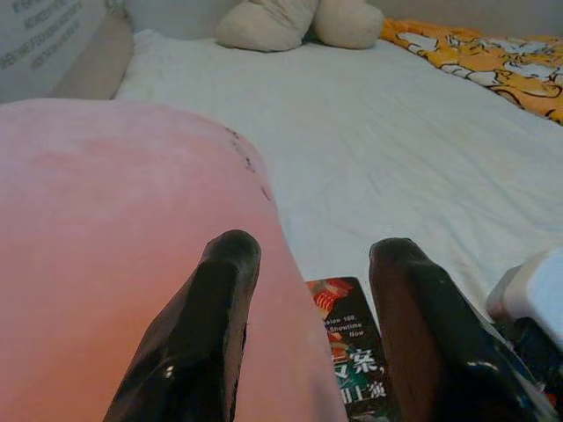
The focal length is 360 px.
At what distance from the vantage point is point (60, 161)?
6.57 inches

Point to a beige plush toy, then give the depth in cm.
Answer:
(289, 23), 93.3 cm

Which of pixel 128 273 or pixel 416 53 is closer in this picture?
pixel 128 273

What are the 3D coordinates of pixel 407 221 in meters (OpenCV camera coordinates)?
(0.137, 0.009, 0.392)

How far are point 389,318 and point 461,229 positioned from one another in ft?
1.128

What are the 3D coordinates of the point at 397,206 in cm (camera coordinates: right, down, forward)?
(13.2, -0.8, 41.3)

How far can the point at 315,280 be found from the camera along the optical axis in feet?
0.987

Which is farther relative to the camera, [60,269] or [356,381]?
[356,381]

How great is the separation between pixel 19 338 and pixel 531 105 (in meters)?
0.883

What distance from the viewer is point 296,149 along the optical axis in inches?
19.80

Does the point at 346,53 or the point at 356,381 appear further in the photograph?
the point at 346,53

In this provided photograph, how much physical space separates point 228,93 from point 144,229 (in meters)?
0.564

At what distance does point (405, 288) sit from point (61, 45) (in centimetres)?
58.1

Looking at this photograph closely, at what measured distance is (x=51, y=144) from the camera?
178 millimetres

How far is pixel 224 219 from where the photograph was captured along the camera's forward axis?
173 millimetres

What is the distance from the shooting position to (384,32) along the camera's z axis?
1.114 m

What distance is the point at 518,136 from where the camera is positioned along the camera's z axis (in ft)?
1.981

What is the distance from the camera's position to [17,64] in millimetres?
369
